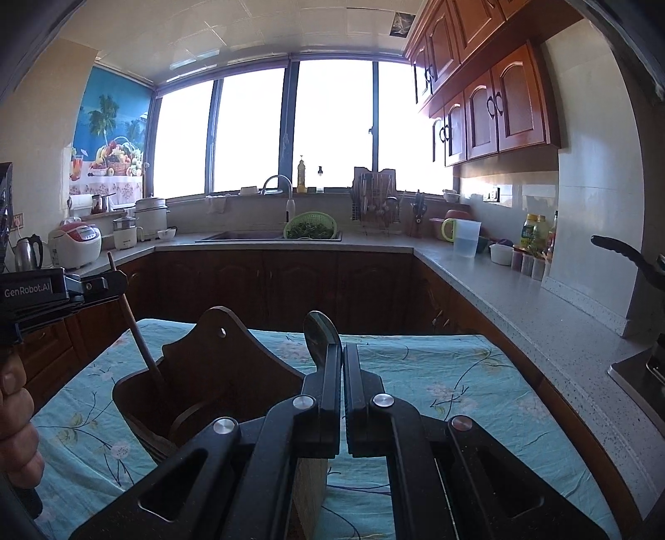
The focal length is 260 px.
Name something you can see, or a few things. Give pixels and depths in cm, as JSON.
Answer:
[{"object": "metal spoon", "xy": [319, 332], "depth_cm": 13.6}]

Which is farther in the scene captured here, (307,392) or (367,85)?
(367,85)

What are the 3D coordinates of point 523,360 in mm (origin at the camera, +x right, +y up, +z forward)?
(333, -136, 355)

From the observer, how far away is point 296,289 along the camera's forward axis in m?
1.234

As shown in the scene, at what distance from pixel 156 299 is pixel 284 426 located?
1.549 metres

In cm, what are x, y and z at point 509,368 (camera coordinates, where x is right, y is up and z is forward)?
(29.8, -14.5, 35.2)

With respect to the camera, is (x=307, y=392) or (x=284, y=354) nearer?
(x=307, y=392)

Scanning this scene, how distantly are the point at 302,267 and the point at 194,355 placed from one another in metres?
1.055

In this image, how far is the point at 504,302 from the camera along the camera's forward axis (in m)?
0.512

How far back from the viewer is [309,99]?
5.086ft

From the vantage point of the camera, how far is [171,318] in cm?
129.7

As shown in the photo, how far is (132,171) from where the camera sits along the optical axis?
4.807 feet

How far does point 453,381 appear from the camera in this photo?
0.340m

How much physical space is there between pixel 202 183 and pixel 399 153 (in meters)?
1.552

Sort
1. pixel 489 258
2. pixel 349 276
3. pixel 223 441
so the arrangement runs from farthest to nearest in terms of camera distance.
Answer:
pixel 349 276, pixel 489 258, pixel 223 441

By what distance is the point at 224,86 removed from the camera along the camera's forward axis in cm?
149.7

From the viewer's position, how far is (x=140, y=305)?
1.072 metres

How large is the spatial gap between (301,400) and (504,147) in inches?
41.86
